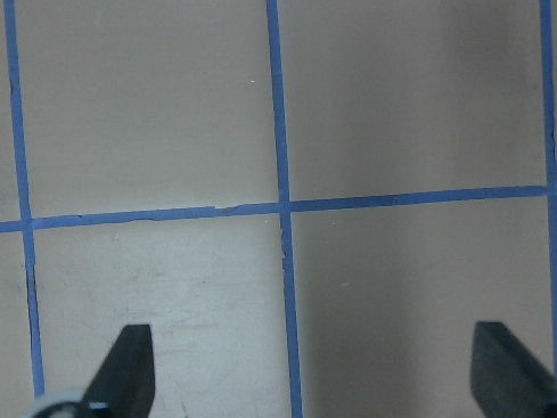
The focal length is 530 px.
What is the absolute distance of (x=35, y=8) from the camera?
1.557 ft

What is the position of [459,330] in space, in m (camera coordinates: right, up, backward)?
(0.163, -0.110, -0.482)

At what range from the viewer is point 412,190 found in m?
0.477

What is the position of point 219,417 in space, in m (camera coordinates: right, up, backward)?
(-0.054, -0.191, -0.489)

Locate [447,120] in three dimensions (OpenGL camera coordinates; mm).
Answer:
(150, 79, -474)

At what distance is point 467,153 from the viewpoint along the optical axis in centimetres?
47.5

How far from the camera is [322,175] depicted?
0.478 meters

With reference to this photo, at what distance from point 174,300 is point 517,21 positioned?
39.4cm

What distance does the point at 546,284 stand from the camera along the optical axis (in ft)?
1.573

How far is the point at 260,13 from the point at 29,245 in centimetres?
29.7

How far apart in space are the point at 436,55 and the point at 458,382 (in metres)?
0.294

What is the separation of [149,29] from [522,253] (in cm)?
38.9

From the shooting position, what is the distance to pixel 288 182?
1.571ft

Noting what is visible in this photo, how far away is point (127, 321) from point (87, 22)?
27.3 cm

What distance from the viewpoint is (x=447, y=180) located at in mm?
477

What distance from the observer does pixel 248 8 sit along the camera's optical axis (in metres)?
0.472

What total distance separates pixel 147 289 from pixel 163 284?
0.016 metres

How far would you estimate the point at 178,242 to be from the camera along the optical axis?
0.483 m
